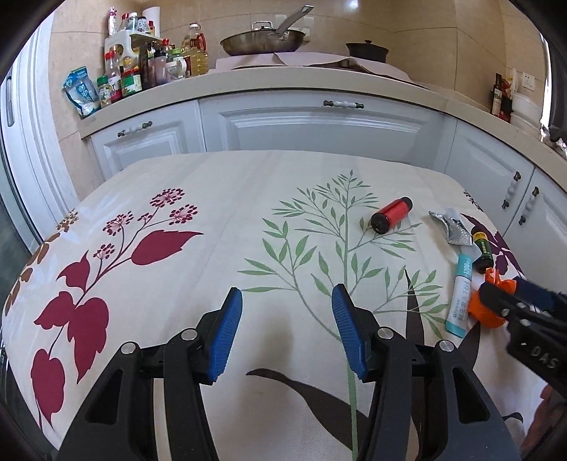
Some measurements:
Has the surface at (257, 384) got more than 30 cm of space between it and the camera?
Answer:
No
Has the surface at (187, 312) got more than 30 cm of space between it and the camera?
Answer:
No
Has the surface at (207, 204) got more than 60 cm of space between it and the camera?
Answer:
No
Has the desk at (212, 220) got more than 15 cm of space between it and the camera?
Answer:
Yes
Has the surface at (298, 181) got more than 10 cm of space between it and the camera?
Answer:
Yes
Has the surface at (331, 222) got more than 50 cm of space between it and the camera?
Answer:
No
